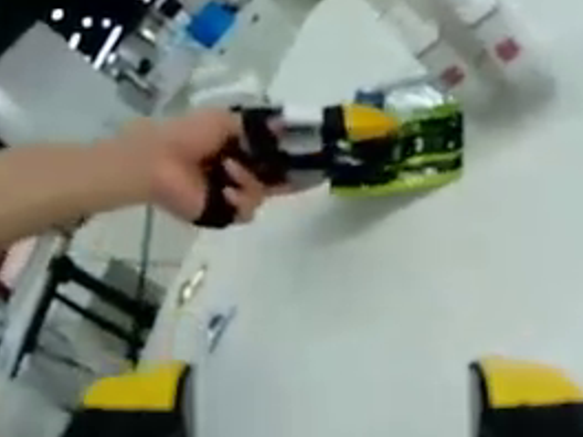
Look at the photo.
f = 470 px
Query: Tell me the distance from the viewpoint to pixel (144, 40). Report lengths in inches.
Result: 198.6 in
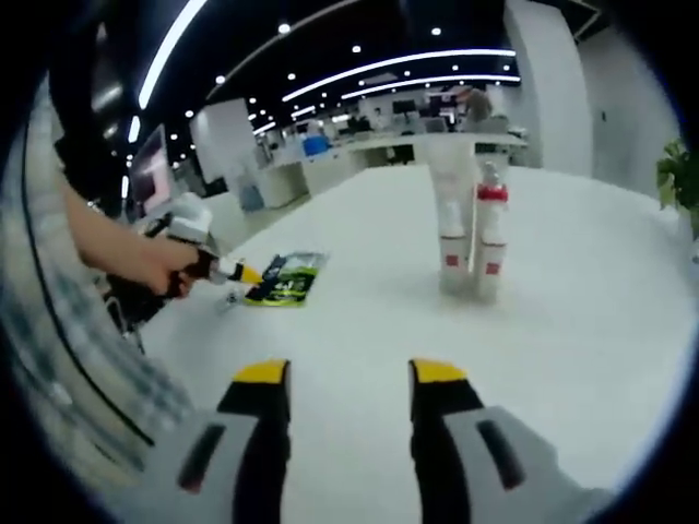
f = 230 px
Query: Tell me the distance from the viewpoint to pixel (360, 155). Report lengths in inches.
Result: 105.8 in
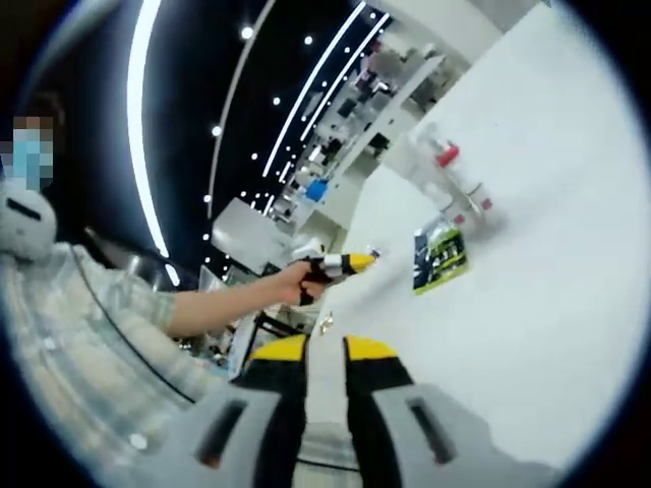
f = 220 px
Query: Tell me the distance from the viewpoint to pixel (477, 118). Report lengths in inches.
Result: 15.0 in
